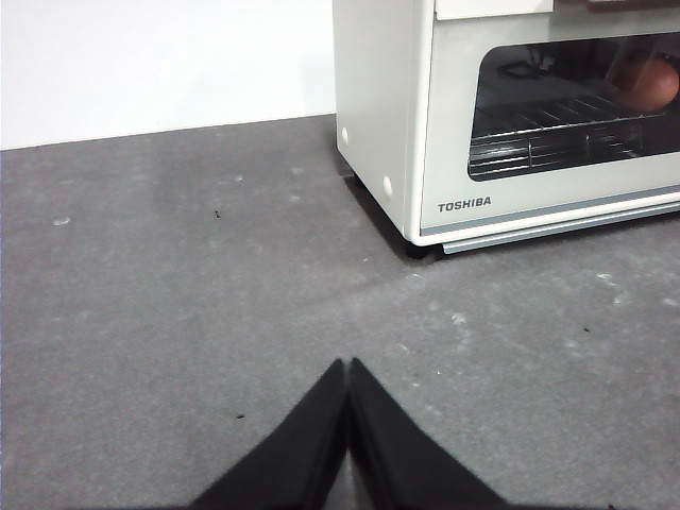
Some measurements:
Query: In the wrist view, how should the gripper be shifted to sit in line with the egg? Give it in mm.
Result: right by 210 mm, then up by 65 mm
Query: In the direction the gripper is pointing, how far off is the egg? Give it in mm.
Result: 256 mm
